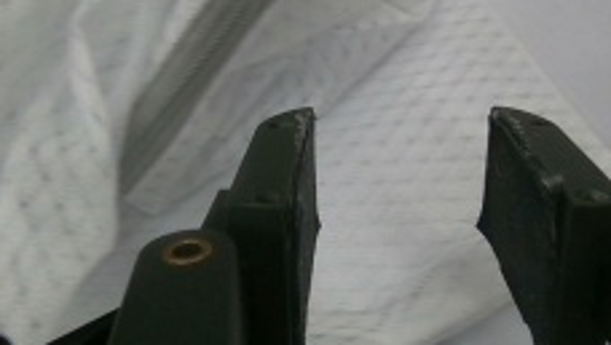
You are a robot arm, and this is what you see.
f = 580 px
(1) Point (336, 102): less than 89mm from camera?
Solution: no
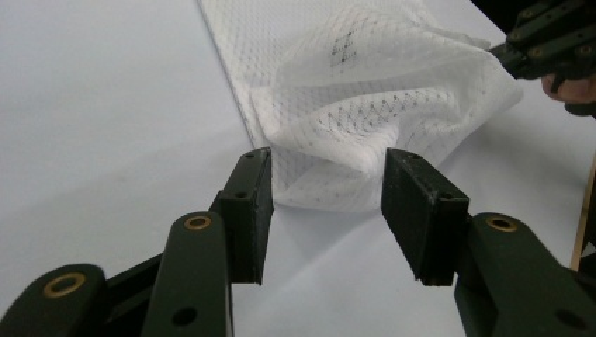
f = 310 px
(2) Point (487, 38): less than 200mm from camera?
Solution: no
